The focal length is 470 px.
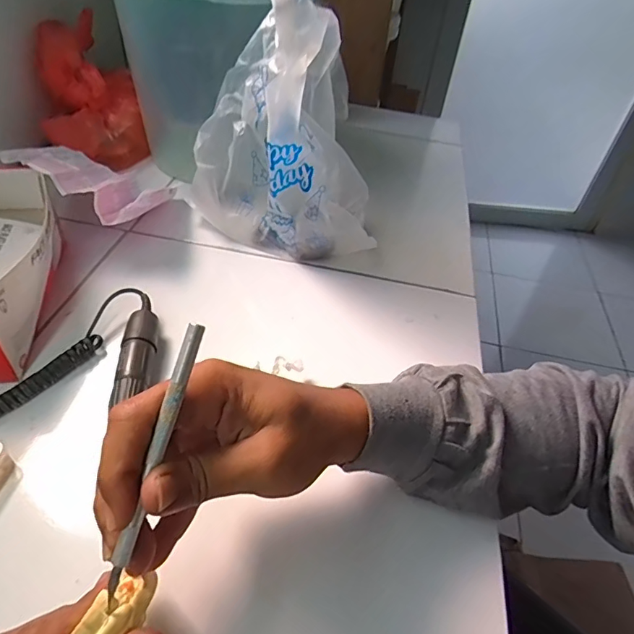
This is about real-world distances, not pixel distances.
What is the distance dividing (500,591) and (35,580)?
29.7cm

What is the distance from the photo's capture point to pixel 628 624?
3.245 ft

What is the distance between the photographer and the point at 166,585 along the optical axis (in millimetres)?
285

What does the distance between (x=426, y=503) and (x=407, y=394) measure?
90 mm

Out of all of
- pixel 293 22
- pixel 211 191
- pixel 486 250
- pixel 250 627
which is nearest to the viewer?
pixel 250 627

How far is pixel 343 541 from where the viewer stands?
31.2cm

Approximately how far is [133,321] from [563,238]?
1.920 metres

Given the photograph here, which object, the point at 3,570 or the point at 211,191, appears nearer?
the point at 3,570

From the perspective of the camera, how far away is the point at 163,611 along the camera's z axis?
0.905ft

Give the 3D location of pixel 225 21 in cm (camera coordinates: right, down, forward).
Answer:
(-10.6, -34.5, 54.8)

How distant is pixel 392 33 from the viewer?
2.760ft

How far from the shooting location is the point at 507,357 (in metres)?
1.490

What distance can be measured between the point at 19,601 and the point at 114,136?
52.6 cm

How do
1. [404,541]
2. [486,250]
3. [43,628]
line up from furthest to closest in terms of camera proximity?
[486,250] → [404,541] → [43,628]

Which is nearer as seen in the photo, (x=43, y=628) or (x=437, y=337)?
(x=43, y=628)

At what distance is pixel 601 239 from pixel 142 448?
2.157m

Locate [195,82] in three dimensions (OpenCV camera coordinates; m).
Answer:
(-0.154, -0.296, 0.593)

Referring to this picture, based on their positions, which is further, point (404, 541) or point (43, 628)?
point (404, 541)

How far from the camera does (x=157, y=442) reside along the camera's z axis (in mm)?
214

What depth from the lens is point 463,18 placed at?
1600 millimetres

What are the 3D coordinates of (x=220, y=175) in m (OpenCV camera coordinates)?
(-0.107, -0.156, 0.517)

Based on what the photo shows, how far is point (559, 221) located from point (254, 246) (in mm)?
1731

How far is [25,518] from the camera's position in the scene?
0.315 metres
